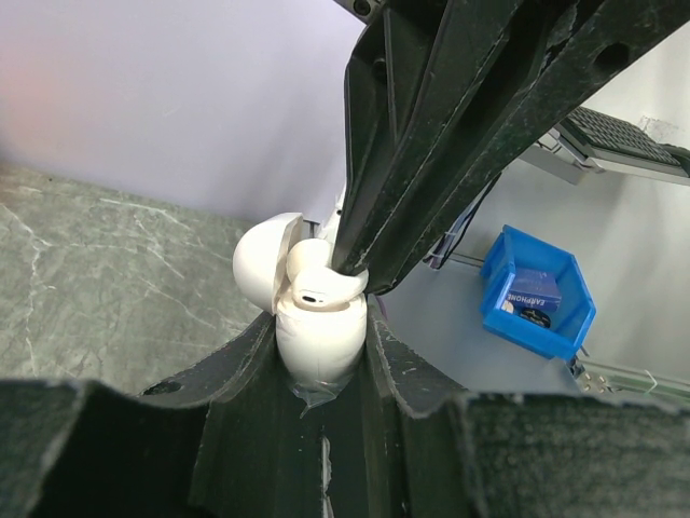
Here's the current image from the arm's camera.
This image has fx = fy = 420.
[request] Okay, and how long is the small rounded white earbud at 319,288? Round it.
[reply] Roughly 2 centimeters.
